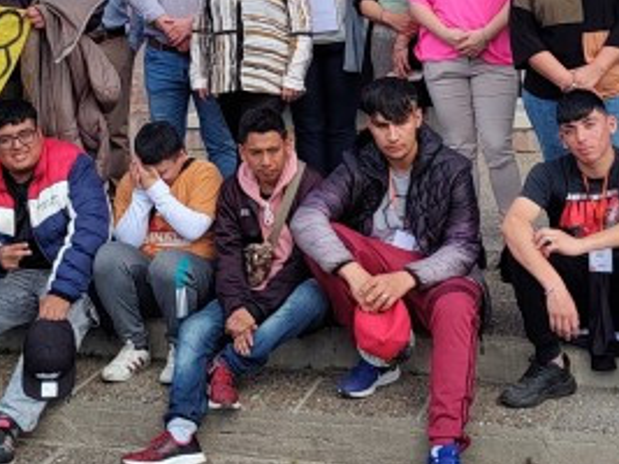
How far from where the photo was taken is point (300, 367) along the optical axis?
21.2 ft

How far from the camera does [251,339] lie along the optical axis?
5990 mm

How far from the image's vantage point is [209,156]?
7.72 meters

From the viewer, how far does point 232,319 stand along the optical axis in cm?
595

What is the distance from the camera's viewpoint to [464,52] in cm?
665

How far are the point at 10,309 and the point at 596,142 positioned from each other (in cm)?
268

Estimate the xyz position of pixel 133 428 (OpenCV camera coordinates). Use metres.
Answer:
(-0.73, 0.81, 5.98)

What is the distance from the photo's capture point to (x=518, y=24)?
644 cm

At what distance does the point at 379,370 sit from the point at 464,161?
95cm

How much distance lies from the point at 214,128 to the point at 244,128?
1363 millimetres

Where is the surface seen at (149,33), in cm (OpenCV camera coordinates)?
(-85, -105, 755)

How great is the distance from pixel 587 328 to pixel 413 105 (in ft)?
3.90

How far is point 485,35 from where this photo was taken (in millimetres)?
6591

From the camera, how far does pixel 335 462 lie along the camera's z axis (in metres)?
5.73

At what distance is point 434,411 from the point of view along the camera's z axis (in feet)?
17.7

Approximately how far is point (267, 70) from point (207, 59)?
32cm

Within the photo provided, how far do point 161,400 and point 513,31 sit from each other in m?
2.26

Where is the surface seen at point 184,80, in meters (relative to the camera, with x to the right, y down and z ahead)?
(-0.67, -0.81, 7.65)
